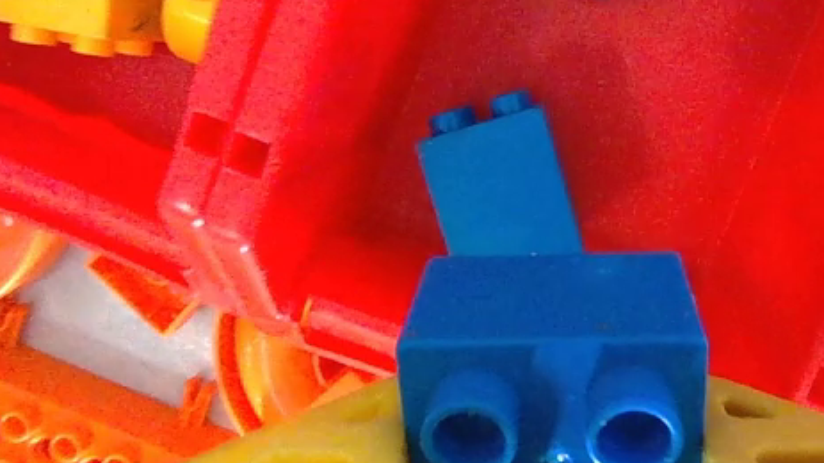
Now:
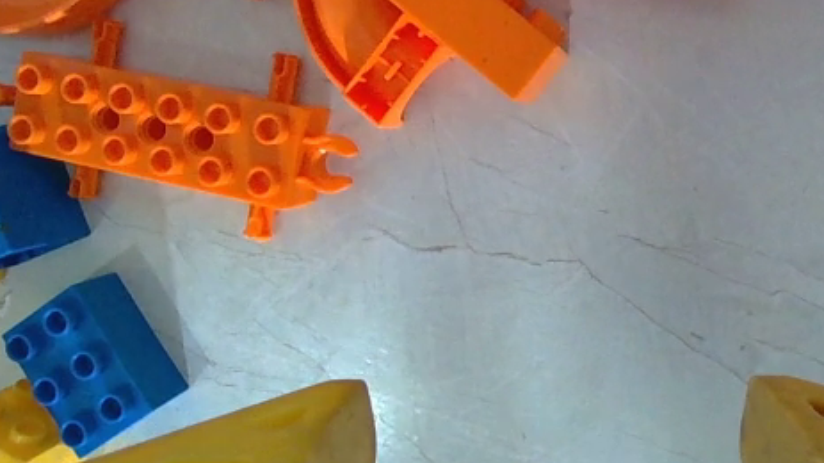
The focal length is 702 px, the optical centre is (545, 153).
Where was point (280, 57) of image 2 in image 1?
[194, 385]
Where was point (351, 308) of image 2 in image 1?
out of view
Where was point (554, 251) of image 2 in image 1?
out of view
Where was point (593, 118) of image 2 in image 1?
out of view
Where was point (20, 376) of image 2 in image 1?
out of view
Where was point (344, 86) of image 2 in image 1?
hidden
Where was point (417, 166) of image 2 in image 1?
out of view
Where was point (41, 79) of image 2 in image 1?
out of view
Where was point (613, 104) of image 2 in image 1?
out of view
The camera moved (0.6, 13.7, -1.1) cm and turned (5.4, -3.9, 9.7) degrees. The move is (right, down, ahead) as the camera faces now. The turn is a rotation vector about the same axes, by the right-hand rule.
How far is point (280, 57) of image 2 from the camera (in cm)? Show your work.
Match in image 1: (194, 385)
Lens distortion: small
Corrected for the turn = (194, 385) rotated by (-5.4, 3.9, -9.7) degrees = (289, 506)
Shift in y = 506 - 57 = 449 px
Pixels from centre = 506 - 153 = 353 px
Depth = (focal length * move down - pixels from centre * move ahead) / shift = (702 * 13.7 - 353 * (-1.1)) / 449 = (9617.4 - (-388.3)) / 449 = 10005.7 / 449 = 22.3 cm
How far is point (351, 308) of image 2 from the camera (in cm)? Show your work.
Match in image 1: out of view, so can't triangulate
Estimated depth: about 22.9 cm
